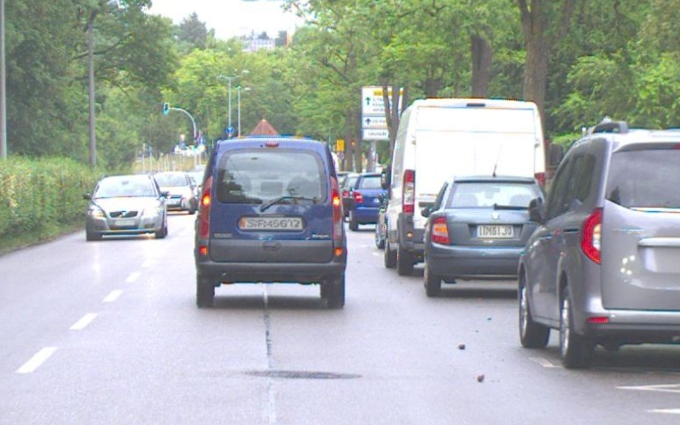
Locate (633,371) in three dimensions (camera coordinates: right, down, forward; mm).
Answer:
(2180, 1173, 22237)

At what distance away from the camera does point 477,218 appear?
115 feet

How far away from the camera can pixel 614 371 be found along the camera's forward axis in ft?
73.0

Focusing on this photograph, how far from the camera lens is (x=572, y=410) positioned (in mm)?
18566

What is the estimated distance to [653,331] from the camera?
72.2 feet

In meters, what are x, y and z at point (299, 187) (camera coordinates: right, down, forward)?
(-0.41, -0.26, 31.10)

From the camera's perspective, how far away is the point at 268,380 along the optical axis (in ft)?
68.1

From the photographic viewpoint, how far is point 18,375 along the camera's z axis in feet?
69.7

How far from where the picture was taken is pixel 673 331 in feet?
71.8

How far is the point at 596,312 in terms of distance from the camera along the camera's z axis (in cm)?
2255

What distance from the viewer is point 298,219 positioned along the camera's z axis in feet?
102
